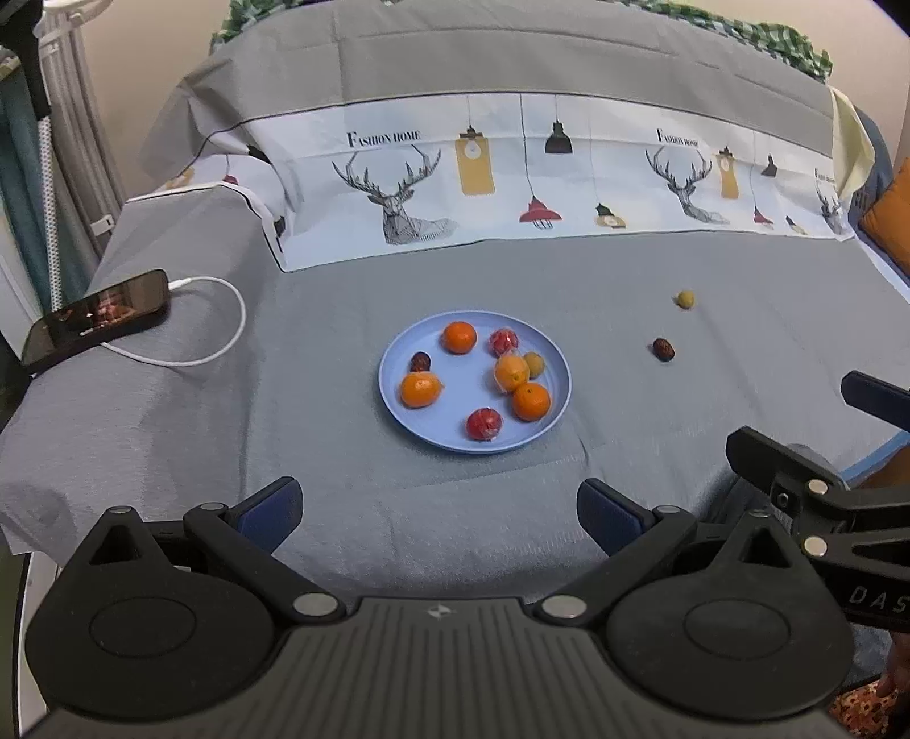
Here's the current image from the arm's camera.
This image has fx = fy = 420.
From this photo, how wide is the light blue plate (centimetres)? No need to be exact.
About 20 cm.

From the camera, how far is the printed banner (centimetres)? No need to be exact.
About 68 cm.

